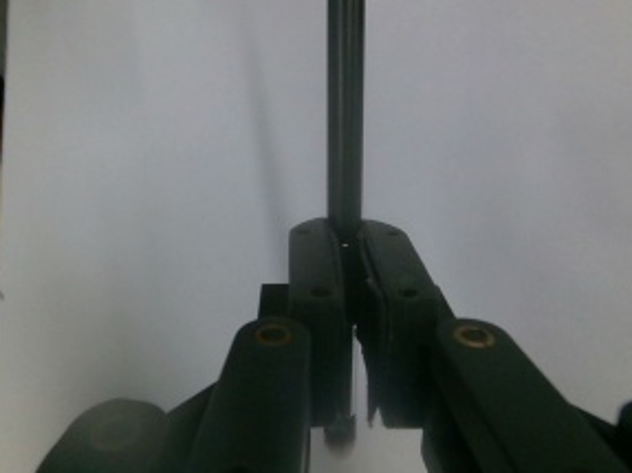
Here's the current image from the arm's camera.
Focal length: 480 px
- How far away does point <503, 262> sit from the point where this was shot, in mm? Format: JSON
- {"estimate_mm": 189}
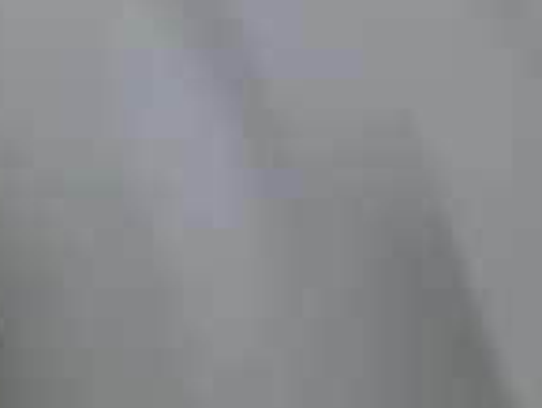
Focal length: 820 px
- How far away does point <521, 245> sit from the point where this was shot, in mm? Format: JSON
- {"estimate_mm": 161}
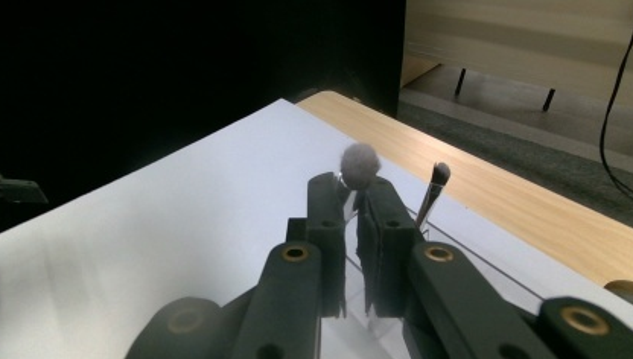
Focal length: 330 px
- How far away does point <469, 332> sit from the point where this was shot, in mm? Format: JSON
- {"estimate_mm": 47}
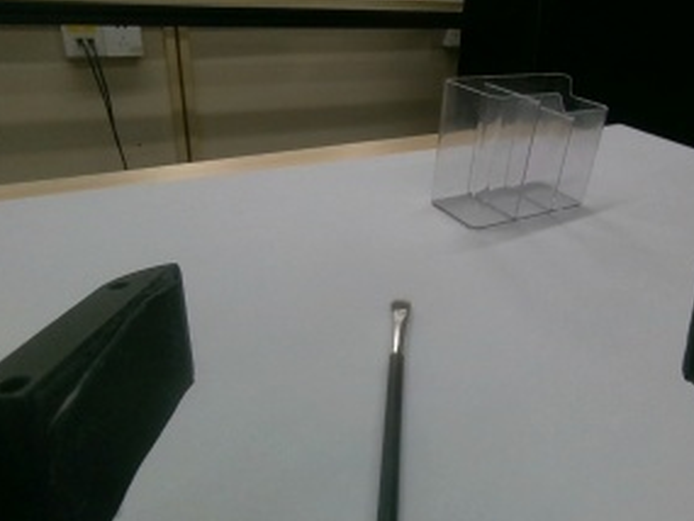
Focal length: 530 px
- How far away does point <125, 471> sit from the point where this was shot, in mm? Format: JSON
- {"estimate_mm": 72}
